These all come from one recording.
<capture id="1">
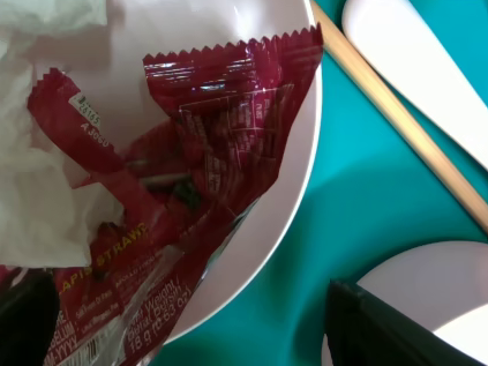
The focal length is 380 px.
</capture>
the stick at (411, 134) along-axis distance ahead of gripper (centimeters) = 5.5
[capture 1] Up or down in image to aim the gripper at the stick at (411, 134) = up
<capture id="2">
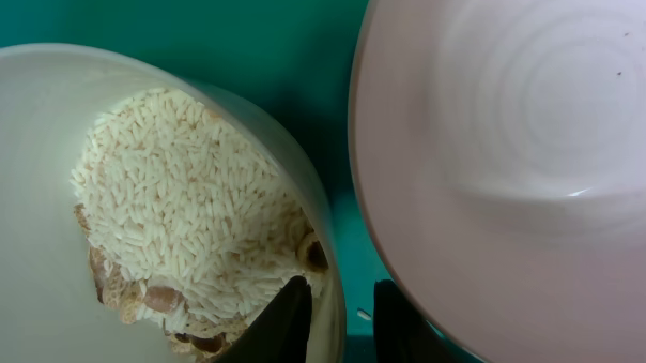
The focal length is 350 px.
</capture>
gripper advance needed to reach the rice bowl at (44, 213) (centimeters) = 2.5
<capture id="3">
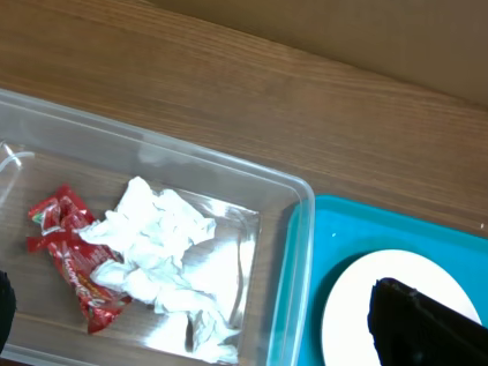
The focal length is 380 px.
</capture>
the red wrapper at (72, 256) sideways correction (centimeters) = 10.7 left
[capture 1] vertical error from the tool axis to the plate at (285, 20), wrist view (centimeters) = 6.1 up
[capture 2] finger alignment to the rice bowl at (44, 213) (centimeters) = 9.8 left; 0.9 up
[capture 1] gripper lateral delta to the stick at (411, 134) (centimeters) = 8.0 right
